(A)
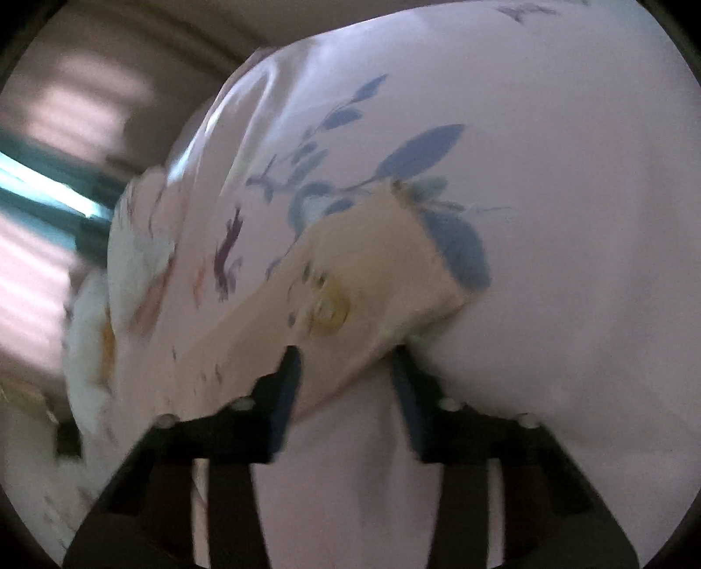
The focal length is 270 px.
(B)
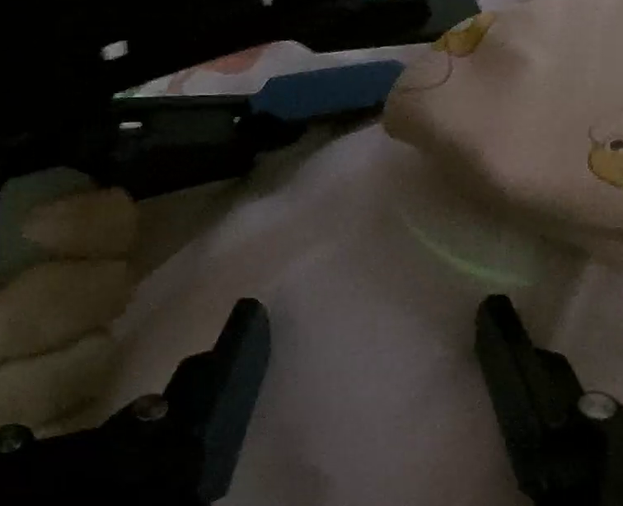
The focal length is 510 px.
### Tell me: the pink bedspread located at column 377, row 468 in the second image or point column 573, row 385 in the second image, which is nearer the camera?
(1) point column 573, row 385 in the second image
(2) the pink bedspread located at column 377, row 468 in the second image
1

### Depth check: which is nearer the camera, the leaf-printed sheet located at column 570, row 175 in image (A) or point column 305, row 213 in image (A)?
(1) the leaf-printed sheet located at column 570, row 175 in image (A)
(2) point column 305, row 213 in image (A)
1

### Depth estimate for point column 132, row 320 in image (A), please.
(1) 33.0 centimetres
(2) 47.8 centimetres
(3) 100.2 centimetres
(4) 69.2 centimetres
1

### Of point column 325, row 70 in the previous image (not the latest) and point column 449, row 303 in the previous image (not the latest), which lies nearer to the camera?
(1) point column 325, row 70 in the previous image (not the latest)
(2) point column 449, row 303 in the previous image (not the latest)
2

